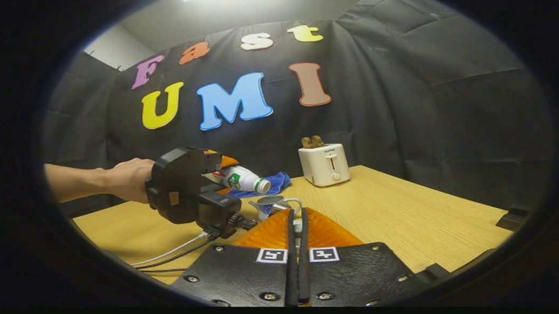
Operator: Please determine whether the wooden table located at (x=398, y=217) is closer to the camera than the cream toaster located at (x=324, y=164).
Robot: yes
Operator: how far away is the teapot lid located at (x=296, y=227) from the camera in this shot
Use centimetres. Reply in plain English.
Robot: The range from the camera to the teapot lid located at (x=296, y=227) is 11.1 centimetres.
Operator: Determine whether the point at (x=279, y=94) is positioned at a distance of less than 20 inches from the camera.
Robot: no
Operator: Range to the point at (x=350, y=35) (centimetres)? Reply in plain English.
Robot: The point at (x=350, y=35) sits 64.0 centimetres from the camera.
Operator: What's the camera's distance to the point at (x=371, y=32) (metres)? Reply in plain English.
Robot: The estimated depth of the point at (x=371, y=32) from the camera is 0.523 metres.
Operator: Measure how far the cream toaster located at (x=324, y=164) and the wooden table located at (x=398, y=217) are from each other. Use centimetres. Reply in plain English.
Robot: The wooden table located at (x=398, y=217) lies at a distance from the cream toaster located at (x=324, y=164) of about 31.9 centimetres.
